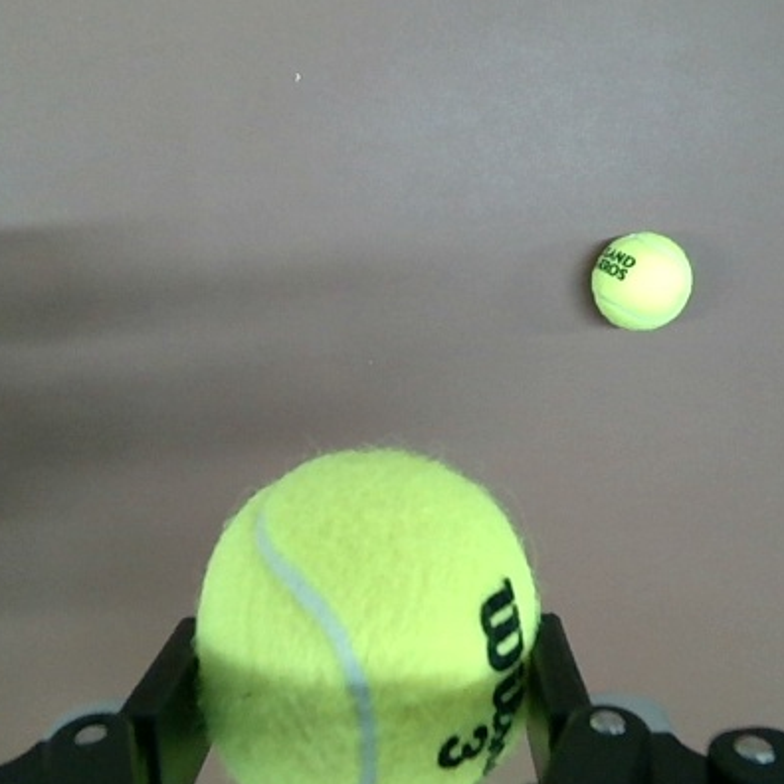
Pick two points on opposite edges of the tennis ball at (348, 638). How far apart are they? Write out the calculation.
Real size ≈ 5.7 cm
Edges: (199, 617), (527, 664)
Size in the image = √((527 - 199)² + (664 - 617)²) = 331 px
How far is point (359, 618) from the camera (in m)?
0.117
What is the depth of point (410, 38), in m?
0.528
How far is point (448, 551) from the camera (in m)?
0.127
